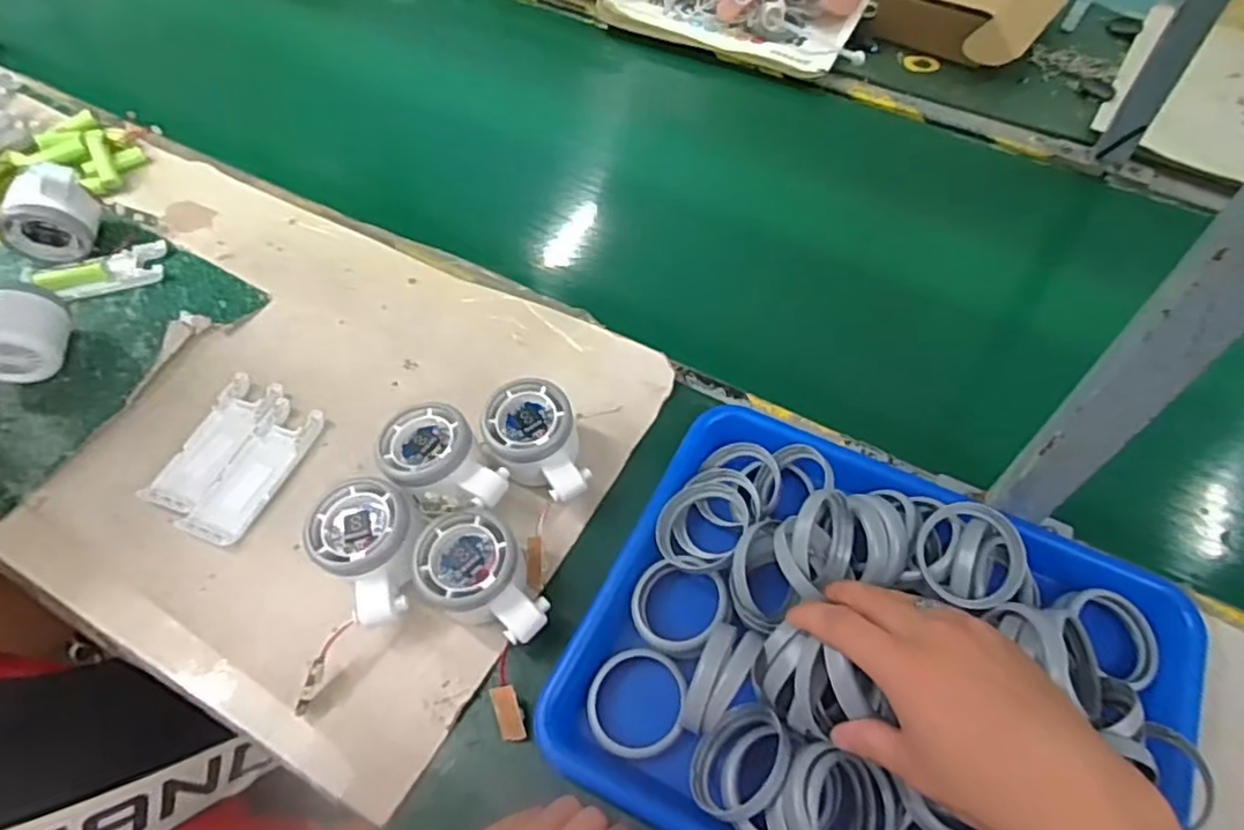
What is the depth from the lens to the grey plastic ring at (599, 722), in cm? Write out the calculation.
Opposite edges: (635, 648), (635, 761)
True span parallel to the image plane ≈ 6.4 cm
Span in pixels = 761 − 648 = 113 px
Focal length ≈ 700 px
Depth = focal length × true span ÷ span in pixels = 700 × 6.4 ÷ 113 = 39.6 cm
